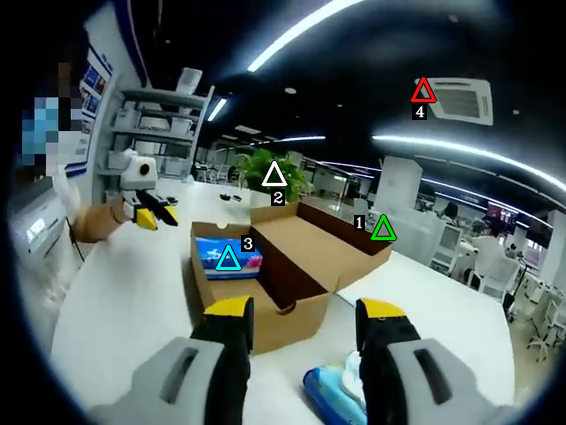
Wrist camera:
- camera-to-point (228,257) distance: 1.1 ft.
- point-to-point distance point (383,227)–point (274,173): 2.5 ft.
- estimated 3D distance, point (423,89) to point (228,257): 8.3 ft.
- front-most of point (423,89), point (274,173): Point (274,173).
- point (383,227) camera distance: 3.6 ft.
